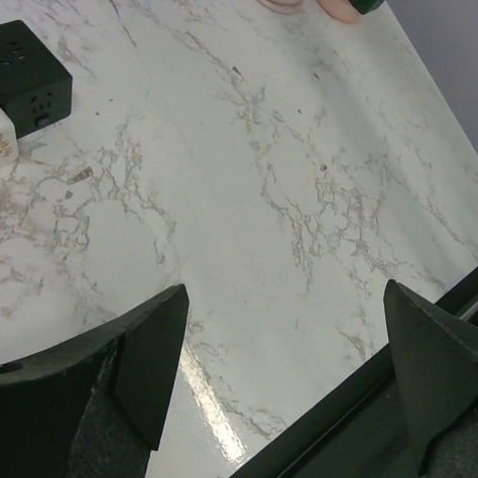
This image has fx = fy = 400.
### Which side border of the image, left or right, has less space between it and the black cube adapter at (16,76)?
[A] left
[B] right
[A]

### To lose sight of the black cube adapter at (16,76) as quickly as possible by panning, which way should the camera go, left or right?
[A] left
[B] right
[B]

